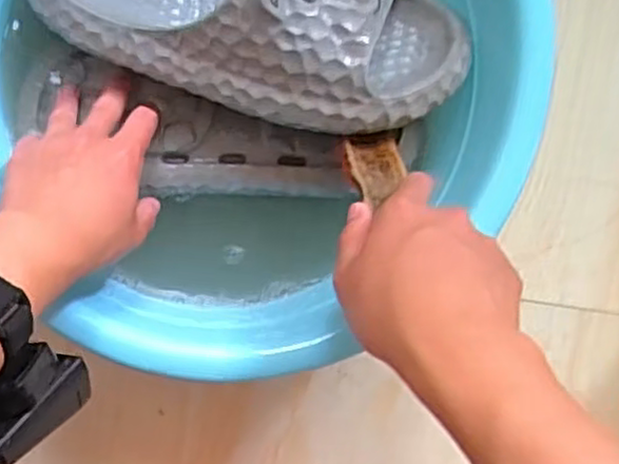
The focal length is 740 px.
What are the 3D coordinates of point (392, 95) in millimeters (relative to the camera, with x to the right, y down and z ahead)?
(47, -83, 493)

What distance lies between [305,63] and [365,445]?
333mm

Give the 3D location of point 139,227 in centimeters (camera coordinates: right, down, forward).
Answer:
(-11.1, -0.3, 47.1)

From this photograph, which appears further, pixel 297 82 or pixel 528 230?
pixel 528 230

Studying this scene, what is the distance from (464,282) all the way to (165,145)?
0.834ft

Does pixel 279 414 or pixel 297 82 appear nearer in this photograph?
pixel 297 82

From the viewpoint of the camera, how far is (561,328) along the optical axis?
679 millimetres

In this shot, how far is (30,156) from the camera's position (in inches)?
17.39

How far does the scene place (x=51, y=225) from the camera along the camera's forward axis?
396mm

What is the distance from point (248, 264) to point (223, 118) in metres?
0.110

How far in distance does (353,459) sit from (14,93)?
409 millimetres

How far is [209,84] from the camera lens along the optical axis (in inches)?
19.52

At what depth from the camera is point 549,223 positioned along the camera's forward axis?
674 mm

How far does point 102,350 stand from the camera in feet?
1.463

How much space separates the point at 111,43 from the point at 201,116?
3.31 inches

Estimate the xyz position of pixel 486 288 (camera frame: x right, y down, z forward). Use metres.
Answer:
(0.083, 0.029, 0.381)

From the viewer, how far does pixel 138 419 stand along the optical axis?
2.001ft

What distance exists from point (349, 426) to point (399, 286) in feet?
0.991

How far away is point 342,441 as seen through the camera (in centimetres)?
64.0

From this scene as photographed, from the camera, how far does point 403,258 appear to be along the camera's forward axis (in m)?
0.384
